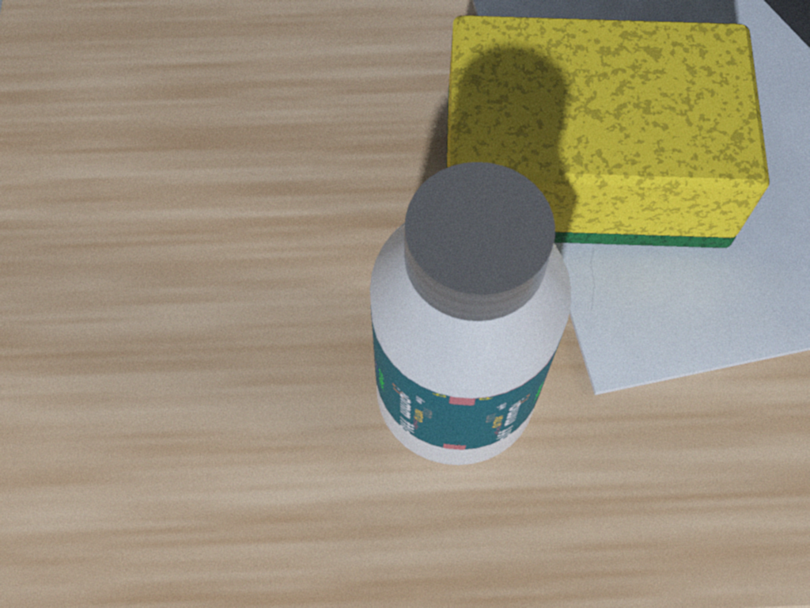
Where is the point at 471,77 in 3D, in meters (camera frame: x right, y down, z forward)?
(0.019, -0.064, 0.284)

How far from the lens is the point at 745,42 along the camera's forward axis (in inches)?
11.40

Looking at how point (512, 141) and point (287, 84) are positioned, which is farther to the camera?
point (287, 84)

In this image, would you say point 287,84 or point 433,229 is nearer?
point 433,229

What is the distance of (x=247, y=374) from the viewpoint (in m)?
0.289

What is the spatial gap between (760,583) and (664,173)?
0.111m

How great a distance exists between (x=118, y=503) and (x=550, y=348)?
12.9cm

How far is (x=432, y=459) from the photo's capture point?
0.911 ft

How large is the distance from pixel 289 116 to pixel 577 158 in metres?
0.101

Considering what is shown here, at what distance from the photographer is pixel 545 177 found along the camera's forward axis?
27.2 centimetres

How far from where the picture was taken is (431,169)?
0.317 m

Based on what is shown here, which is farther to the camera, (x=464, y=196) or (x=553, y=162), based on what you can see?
(x=553, y=162)

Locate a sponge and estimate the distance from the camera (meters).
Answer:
(615, 123), 0.278 meters

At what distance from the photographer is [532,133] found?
10.89 inches

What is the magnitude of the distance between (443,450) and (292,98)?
0.130 meters

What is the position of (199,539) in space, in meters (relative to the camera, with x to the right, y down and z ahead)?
(-0.055, 0.063, 0.270)

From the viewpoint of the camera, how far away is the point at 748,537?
270 mm

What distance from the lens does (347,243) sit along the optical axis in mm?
306
